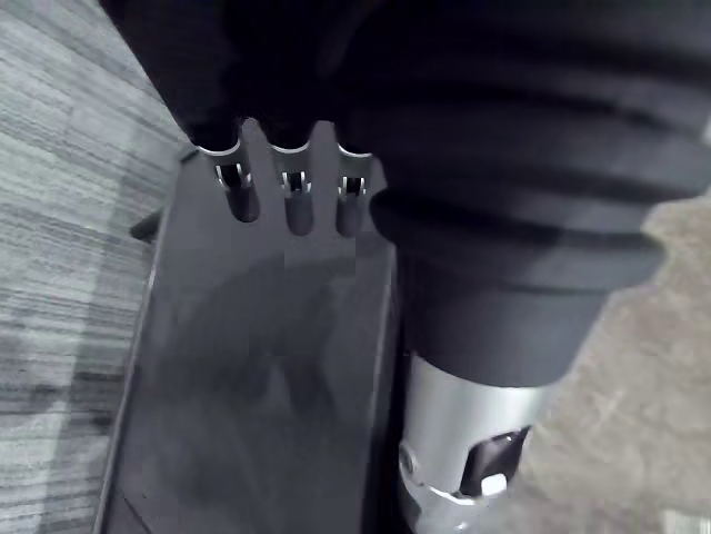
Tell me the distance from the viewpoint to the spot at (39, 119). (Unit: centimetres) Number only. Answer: 51.6
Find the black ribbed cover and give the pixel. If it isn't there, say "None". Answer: (534, 167)
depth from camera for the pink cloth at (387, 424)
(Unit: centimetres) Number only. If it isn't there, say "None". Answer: None
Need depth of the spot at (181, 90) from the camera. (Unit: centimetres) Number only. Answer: 7.0
